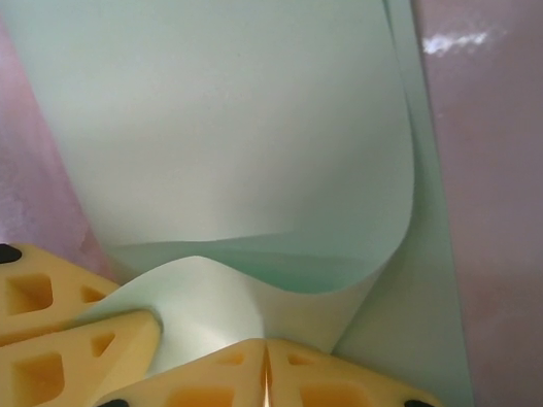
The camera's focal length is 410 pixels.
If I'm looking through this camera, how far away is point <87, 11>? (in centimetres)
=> 8.4
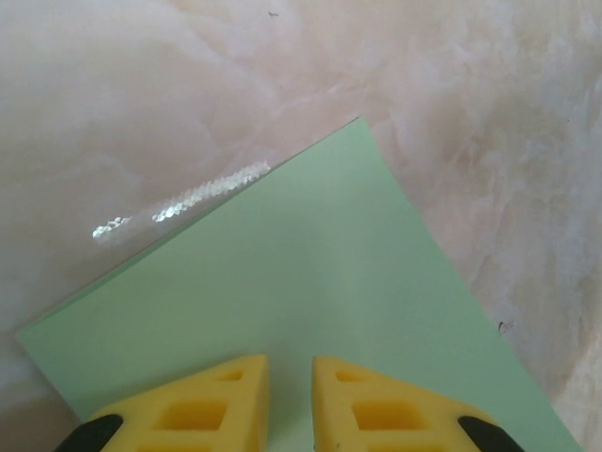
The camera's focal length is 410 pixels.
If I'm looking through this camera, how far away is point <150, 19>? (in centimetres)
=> 8.1
